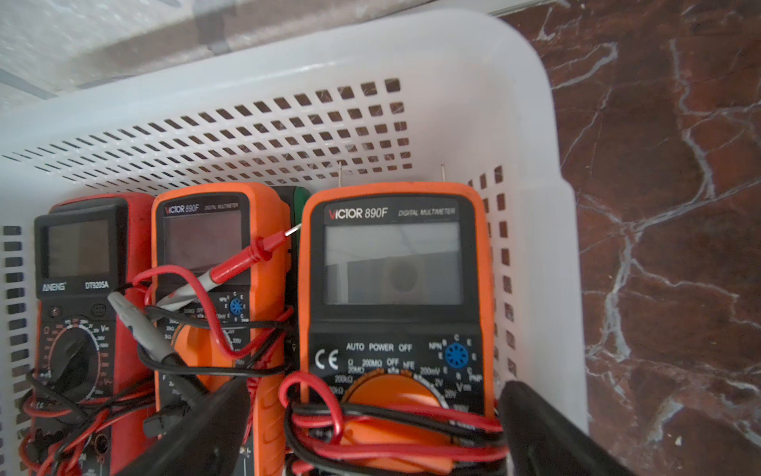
Q1. In the wrist cam view, is the orange multimeter at <395, 263> up or down from where the gripper points, and by how much?
A: up 30 mm
B: down 30 mm
A1. A

Q2. Along the tool's pointing axis, how far past the tip is the orange multimeter at <395, 263>?
A: 155 mm
B: 91 mm
C: 54 mm
D: 32 mm
A2. D

Q3. Tell me the sideways distance I'd have to cover to line up with the orange multimeter at <395, 263>. Answer in mm.
A3. Right 9 mm

